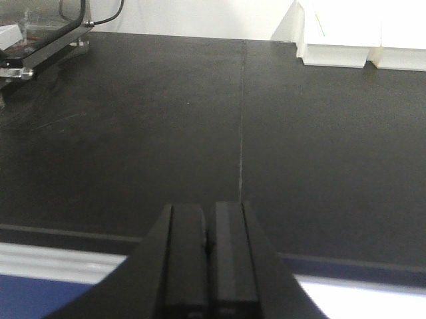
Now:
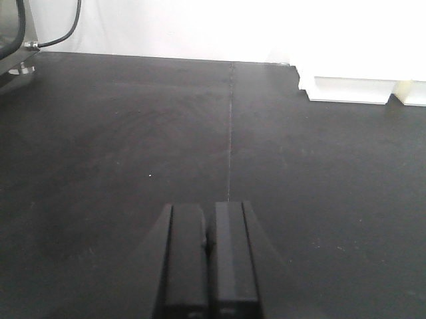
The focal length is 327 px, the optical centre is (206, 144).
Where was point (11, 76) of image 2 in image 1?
[72, 47]
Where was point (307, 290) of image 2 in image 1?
[289, 155]
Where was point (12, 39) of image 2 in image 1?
[75, 18]
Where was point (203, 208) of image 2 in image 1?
[224, 120]
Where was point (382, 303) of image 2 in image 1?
[334, 161]
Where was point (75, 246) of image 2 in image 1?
[145, 134]
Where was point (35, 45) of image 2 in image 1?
[91, 23]
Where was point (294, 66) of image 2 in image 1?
[294, 43]
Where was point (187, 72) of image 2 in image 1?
[207, 46]
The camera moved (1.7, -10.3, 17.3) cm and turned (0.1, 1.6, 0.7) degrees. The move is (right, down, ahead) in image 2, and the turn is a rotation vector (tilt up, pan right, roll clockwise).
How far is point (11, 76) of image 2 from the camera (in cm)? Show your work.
Same point in image 1: (72, 47)
Lens distortion: small
With the camera's turn undone = (72, 47) rotated by (-0.1, -1.6, -0.7) degrees = (60, 48)
Disparity in x = 60 - 11 = 49 px
Pixels from centre = 60 - 206 = -146 px
Depth = (focal length · move right - pixels from centre · move ahead) / disparity = (327 · 1.7 - (-146) · 17.3) / 49 = (555.9 - (-2525.8)) / 49 = 3081.7 / 49 = 62.9 cm
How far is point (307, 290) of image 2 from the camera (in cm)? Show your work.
Same point in image 1: (289, 155)
Lens distortion: small
With the camera's turn undone = (289, 155) rotated by (-0.1, -1.6, -0.7) degrees = (279, 155)
Disparity in y = 155 - 290 = -135 px
Pixels from centre = 155 - 144 = 11 px
Depth = (focal length · move down - pixels from centre · move ahead) / disparity = (327 · (-10.3) - 11 · 17.3) / (-135) = (-3368.1 - 190.3) / (-135) = -3558.4 / (-135) = 26.4 cm
